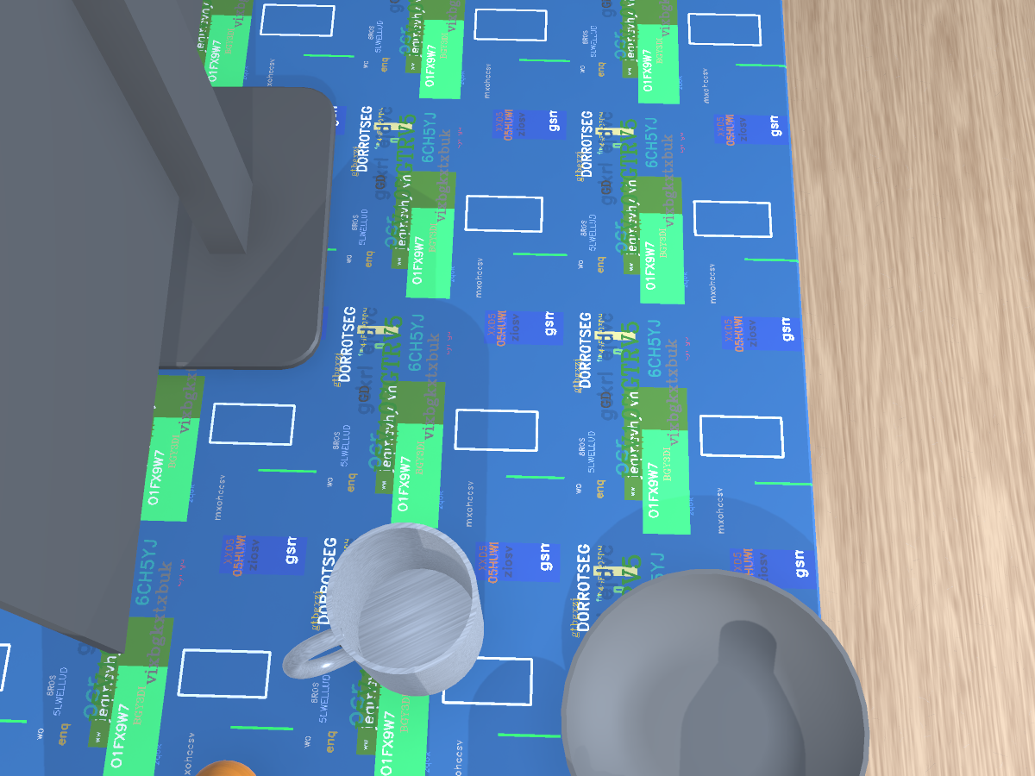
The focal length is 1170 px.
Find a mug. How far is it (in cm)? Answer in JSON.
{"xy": [398, 612], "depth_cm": 72.5}
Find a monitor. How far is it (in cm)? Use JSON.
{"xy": [103, 269], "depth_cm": 60.4}
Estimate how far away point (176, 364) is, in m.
0.778
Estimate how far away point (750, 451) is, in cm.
76.6
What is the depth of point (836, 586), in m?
1.447
